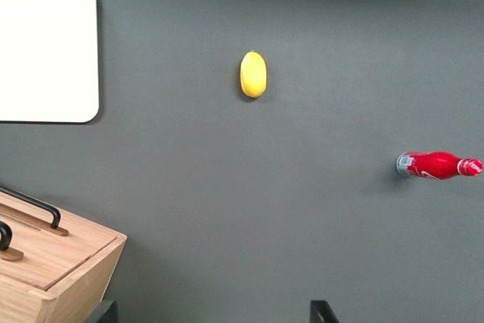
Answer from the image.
Which of the wooden two-drawer cabinet at (x=25, y=270) or the cream-white tray at (x=25, y=55) is the shorter distance from the camera?
=> the wooden two-drawer cabinet
2cm of clearance, enough for the coke bottle at (x=439, y=166)? Reply YES or NO.
=> NO
